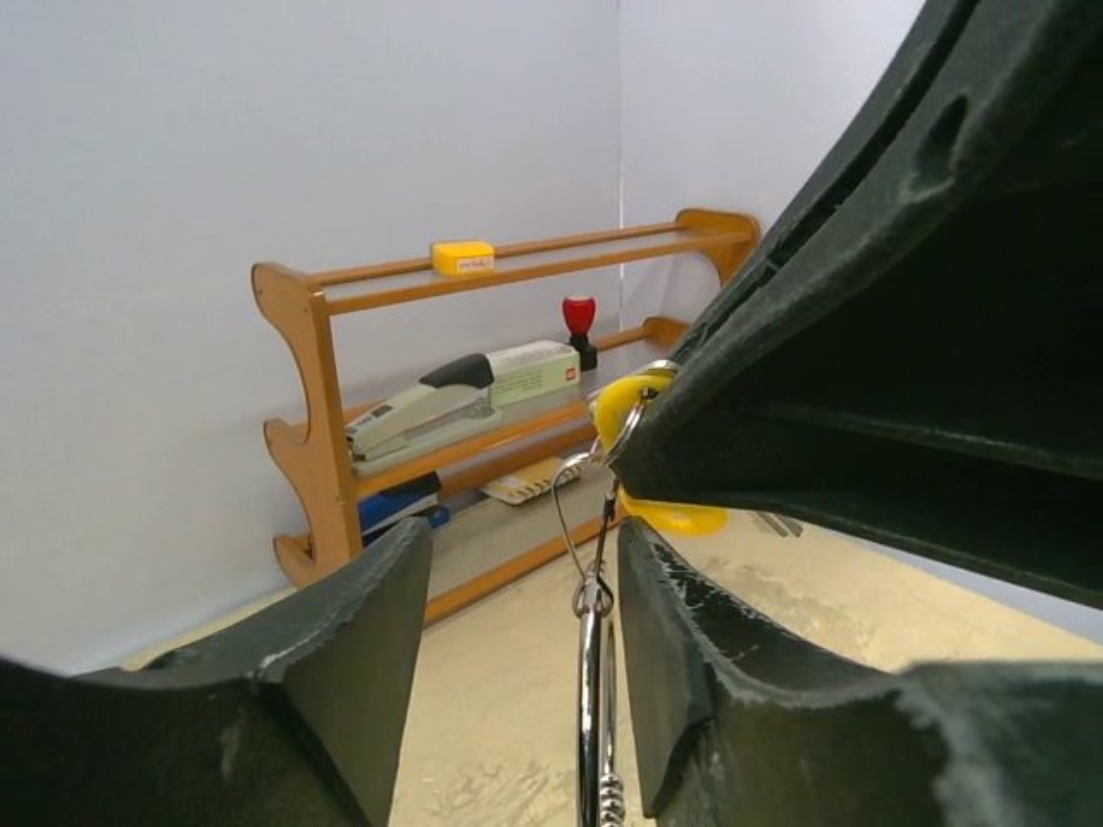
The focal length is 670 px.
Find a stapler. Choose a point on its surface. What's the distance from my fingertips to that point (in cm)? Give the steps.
Where the fingertips would meet: pixel (523, 532), depth ≈ 14.8 cm
Stapler: pixel (445, 409), depth ≈ 55.7 cm
Forward = object depth − fingertip depth = 55.7 − 14.8 = 40.9 cm
Right of the fingertips ≈ -8.7 cm
Down from the fingertips ≈ -3.3 cm
Distance = √(forward² + right² + down²) = √(40.9² + (-8.7)² + (-3.3)²) = 41.9 cm
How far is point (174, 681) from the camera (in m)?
0.061
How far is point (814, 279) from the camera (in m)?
0.078
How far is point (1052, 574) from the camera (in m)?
0.088
